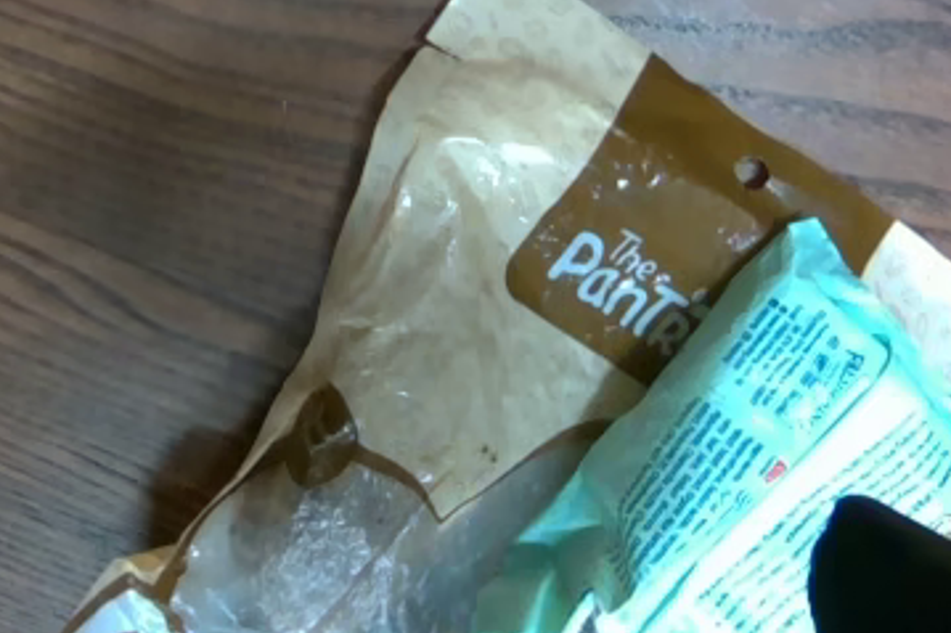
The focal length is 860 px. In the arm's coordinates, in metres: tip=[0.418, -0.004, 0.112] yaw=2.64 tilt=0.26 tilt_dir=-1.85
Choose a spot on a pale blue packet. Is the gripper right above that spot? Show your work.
Pale blue packet: at (642, 618)
Where the gripper would land: (378, 280)
Error right in the picture ≈ 0.056 m
Error up in the picture ≈ -0.058 m
Picture right, in the arm's axes = (cos(yaw), sin(yaw)) = (cos(2.64), sin(2.64)) = (-0.877, 0.481)
Picture up, in the arm's axes = (-sin(yaw), cos(yaw)) = (-0.481, -0.877)
Move = error right × picture right + error up × picture up = 0.056 × (-0.877, 0.481) + (-0.058) × (-0.481, -0.877) = (-0.021, 0.078) m
Goal = tip + move = (0.418, -0.004) + (-0.021, 0.078) = (0.397, 0.074) m
Distance to move = √((-0.021)² + 0.078²) = 0.081 m
Lined up (within 0.02 m)? 0.081 ≥ 0.02, so no
